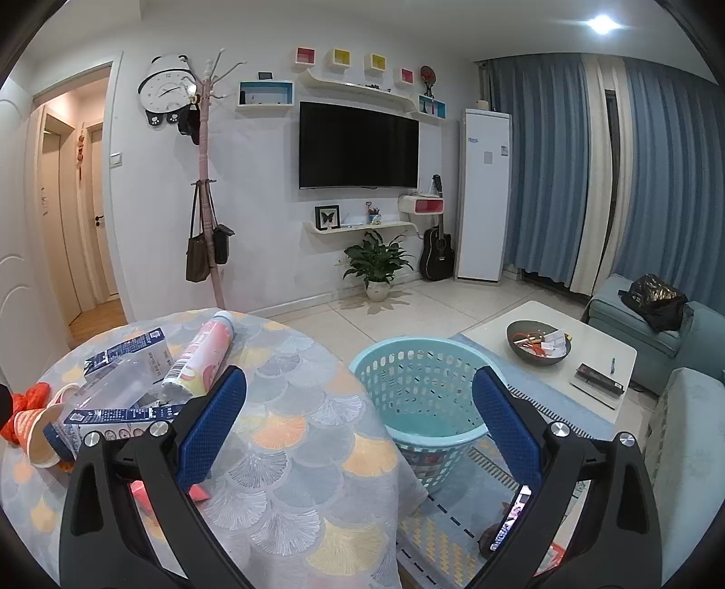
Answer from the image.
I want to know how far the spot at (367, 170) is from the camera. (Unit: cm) 195.9 centimeters
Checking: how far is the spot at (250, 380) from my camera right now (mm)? 302 millimeters
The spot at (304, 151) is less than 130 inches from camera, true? yes
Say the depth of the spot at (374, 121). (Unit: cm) 183.0 centimeters
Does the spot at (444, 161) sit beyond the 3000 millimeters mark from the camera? no
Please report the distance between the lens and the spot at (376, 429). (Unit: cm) 24.7 centimeters
